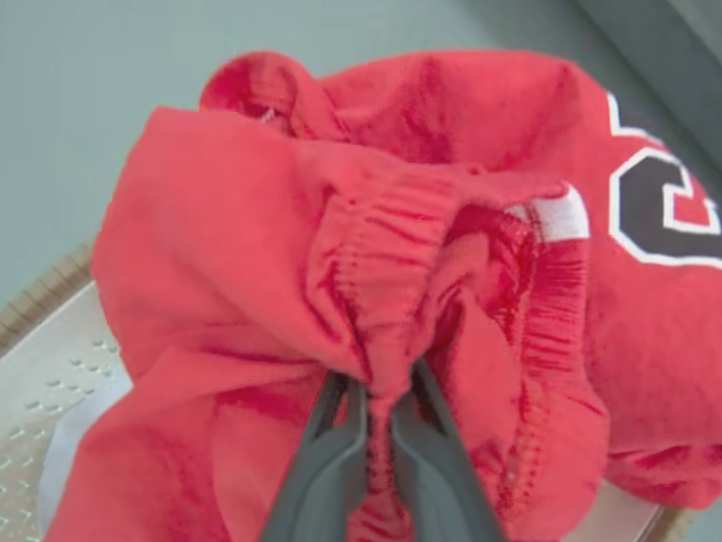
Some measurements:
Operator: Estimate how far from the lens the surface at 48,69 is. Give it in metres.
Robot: About 0.370 metres.
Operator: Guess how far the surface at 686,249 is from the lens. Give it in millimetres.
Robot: About 164 millimetres.
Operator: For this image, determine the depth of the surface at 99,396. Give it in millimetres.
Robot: About 253 millimetres.
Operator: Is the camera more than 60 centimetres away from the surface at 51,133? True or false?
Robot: False.
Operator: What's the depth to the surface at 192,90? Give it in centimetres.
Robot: About 37.9 centimetres.
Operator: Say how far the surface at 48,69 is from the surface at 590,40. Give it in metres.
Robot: About 0.426 metres.
